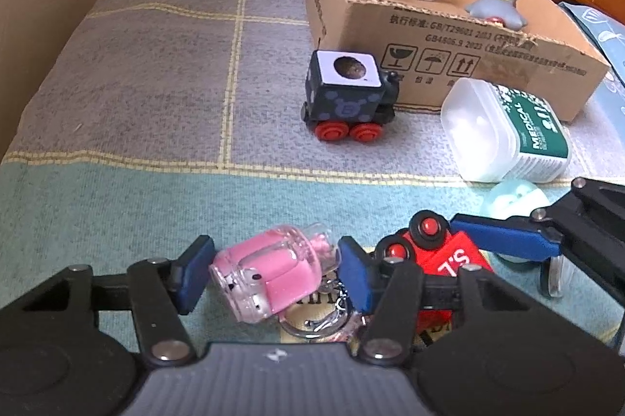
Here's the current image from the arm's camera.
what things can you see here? there's a cardboard box, a dark toy train, a clear plastic container with a green label, a pink bottle-shaped keychain, a red toy with black wheels and a black and blue gripper, all on a cloth.
Based on this photo, what's the distance between the cardboard box at (x=450, y=42) and the black toy train at (x=351, y=97)? Roughly 3.0 in.
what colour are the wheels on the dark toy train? they're red.
Estimate the true distance between the checked bed cover at (x=145, y=85) and the red toy train car at (x=450, y=260). Roughly 7.9 in.
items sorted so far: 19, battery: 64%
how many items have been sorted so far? 19 items have been sorted so far.
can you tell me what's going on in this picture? a black gripper with blue pads is around a pink bottle-shaped keychain on a stitched cloth, with some toys, a plastic container and a cardboard box nearby.
How much jaw opening does the little pink bottle charm at (x=269, y=276) require? Roughly 1.2 in.
